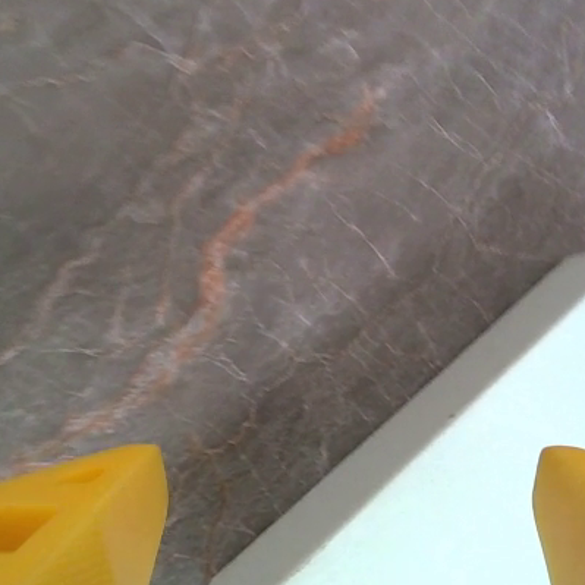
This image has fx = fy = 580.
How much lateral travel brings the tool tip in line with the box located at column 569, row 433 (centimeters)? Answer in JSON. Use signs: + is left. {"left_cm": -5.6}
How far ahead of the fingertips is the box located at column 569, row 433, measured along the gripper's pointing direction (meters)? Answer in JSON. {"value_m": 0.044}
